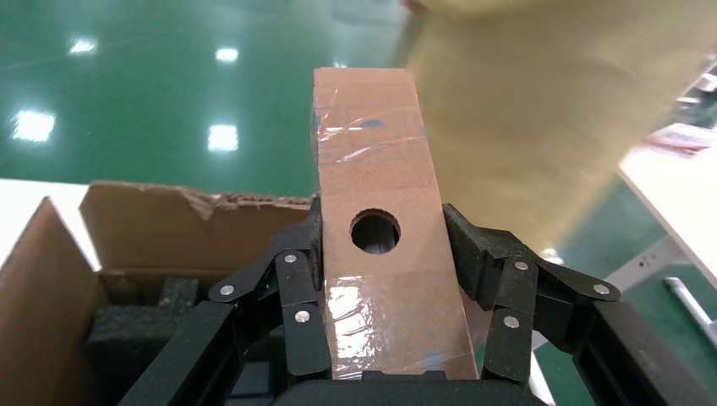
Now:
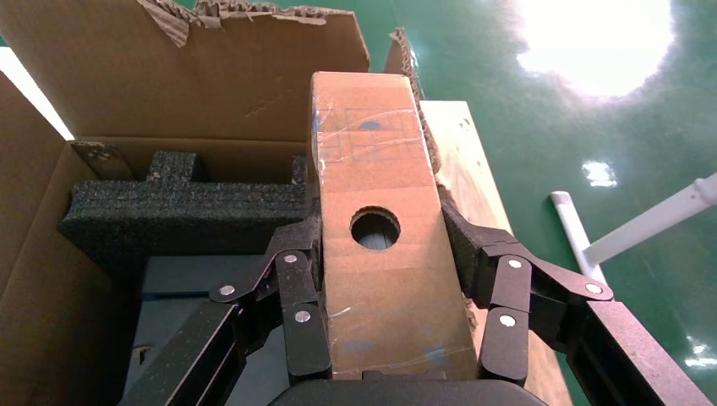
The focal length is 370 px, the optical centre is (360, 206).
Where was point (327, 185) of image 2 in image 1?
moved
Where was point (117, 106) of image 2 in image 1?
[145, 249]
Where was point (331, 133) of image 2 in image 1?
moved
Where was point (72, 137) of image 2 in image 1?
[99, 268]
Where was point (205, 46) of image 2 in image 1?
[222, 218]
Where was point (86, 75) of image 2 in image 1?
[129, 231]
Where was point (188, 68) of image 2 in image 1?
[206, 229]
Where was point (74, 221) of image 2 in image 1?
[99, 341]
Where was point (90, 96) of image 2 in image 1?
[126, 243]
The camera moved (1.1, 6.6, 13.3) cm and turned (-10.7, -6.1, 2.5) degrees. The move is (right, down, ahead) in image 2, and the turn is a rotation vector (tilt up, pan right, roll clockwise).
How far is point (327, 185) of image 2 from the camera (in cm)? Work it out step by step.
Same point in image 1: it moved, so can't triangulate
Estimated depth ≈ 14.9 cm
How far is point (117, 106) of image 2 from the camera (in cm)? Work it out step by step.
Same point in image 1: (145, 249)
Lens distortion: small
Without the rotation = (145, 249) rotated by (10.7, 6.1, -2.5) degrees = (196, 187)
Shift in y = 187 - 106 = 81 px
Pixels from centre = 187 - 206 = -19 px
Depth = (focal length * move down - pixels from centre * move ahead) / shift = (370 * 6.6 - (-19) * 13.3) / 81 = (2442 - (-252.7)) / 81 = 2694.7 / 81 = 33.3 cm
